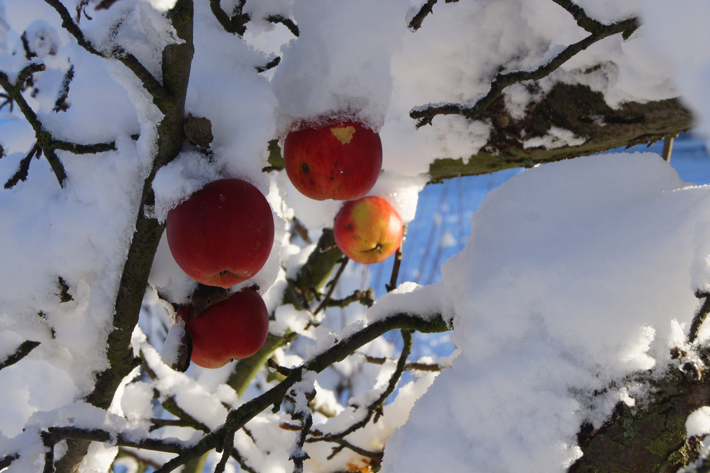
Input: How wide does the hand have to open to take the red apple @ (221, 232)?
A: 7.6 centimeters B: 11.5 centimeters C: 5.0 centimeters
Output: A
